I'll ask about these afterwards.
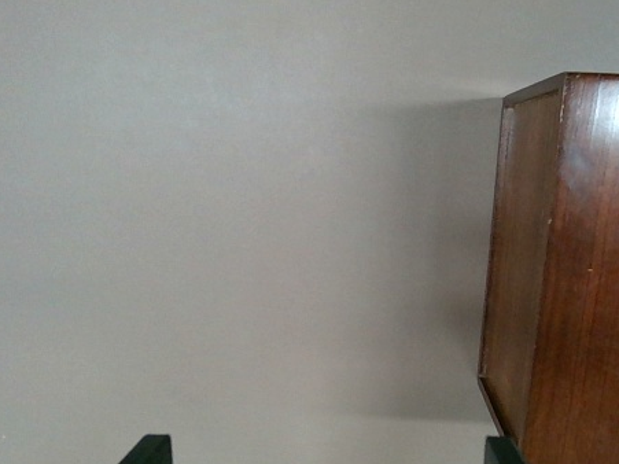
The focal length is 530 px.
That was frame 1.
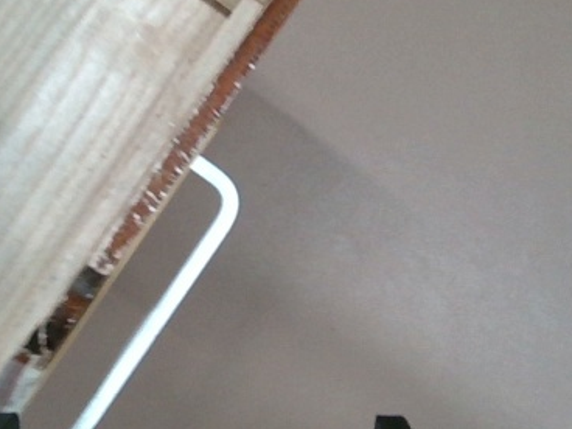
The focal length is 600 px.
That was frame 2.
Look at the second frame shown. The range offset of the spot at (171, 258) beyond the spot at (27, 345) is 187 mm.
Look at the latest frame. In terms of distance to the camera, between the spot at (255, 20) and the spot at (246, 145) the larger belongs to the spot at (246, 145).
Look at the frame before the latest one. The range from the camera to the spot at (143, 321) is 695 mm.
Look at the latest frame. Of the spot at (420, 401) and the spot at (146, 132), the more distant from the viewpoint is the spot at (420, 401).
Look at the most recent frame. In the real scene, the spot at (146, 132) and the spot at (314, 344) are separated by 217 mm, point to point.
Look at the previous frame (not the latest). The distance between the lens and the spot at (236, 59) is 630 mm.
